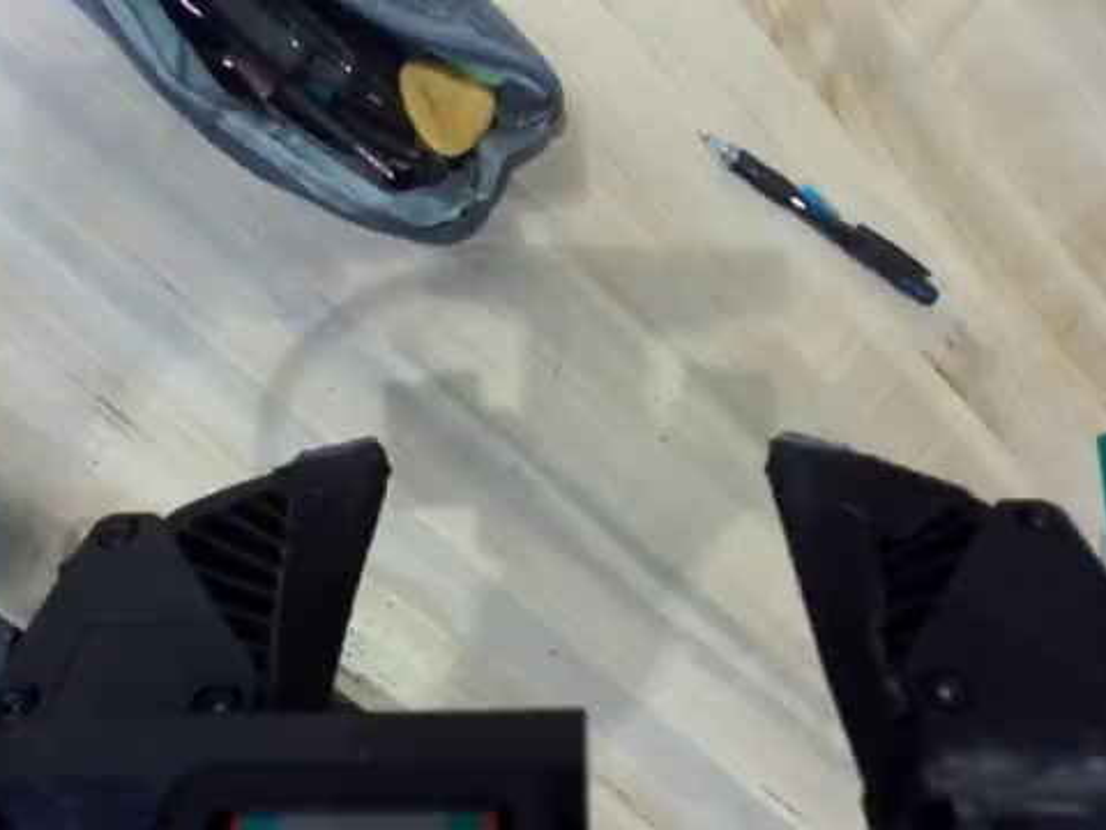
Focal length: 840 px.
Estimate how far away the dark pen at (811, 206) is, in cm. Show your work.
True size ~ 14.2 cm
Edges: (709, 134), (939, 297)
Size in the image = sqrt((939 - 709)**2 + (297 - 134)**2) = 282 px
Depth = focal length * true size / size in the image = 840 * 14.2 / 282 = 42.3 cm
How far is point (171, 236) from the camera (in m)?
0.377
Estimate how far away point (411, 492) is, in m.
0.417
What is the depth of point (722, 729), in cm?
47.0
